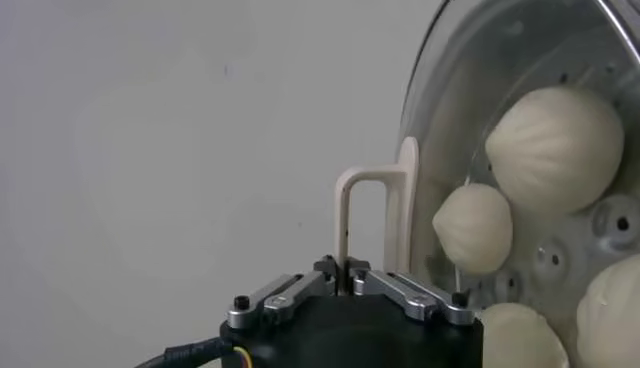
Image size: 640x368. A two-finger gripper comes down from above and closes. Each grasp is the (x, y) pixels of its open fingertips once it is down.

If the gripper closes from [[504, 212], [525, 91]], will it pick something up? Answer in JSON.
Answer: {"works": false, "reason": "slips"}

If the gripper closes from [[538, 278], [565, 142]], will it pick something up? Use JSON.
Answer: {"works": false, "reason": "finger_hits_object"}

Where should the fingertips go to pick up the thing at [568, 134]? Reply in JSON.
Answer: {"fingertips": [[545, 221], [566, 77]]}

